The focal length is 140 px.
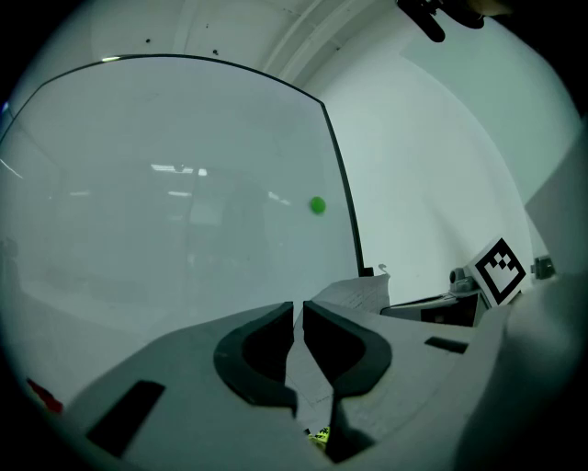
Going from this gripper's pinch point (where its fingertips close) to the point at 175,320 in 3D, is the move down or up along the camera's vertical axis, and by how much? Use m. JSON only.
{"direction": "down", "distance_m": 0.036}

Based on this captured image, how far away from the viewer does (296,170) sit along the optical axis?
0.777ft

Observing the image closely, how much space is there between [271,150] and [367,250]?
0.313 metres

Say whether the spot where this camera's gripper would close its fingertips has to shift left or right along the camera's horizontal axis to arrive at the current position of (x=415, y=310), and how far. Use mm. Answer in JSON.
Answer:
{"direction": "right", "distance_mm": 137}

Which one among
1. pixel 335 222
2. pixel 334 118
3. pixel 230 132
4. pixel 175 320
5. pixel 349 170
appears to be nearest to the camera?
pixel 175 320

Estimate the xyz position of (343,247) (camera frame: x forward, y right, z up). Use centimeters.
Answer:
(25.3, 9.1, -2.5)

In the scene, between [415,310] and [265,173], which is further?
[265,173]

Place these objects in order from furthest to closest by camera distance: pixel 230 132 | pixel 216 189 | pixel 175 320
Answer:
pixel 230 132 → pixel 216 189 → pixel 175 320

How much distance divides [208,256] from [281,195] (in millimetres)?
133

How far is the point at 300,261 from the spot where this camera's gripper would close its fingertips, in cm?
8.9

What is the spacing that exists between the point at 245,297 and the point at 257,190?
5.54 inches

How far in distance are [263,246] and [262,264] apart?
22 mm

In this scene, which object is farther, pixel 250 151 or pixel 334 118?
pixel 334 118

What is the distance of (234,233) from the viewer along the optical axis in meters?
0.159

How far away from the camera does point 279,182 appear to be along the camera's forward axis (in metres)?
0.211

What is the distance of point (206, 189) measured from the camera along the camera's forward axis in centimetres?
15.0

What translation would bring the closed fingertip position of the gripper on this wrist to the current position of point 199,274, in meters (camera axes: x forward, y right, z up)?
(0.019, -0.110, 0.011)

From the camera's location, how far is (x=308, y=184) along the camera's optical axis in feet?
0.801

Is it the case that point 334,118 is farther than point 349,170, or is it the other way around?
point 334,118

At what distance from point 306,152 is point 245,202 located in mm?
183

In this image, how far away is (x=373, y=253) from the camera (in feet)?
1.069

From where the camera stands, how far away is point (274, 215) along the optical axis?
0.192 m

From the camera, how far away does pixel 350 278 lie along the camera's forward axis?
246 millimetres

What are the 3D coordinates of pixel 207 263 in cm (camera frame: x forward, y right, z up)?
(13.6, -9.6, -3.2)

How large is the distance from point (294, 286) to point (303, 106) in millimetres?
464

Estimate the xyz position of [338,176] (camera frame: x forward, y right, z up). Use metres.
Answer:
(0.307, 0.104, 0.139)

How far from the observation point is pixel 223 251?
148 millimetres
